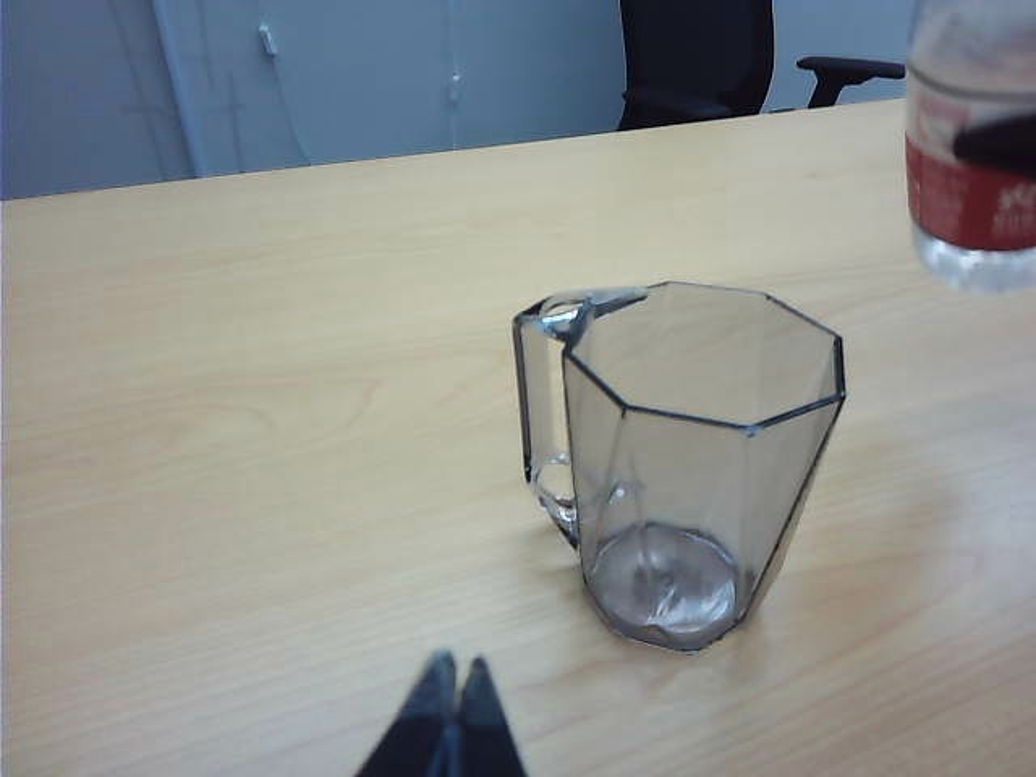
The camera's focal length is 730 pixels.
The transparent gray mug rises 0.103 meters from the tabletop.
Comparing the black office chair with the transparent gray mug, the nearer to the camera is the transparent gray mug.
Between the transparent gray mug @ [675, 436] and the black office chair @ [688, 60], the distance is 1.622 meters.
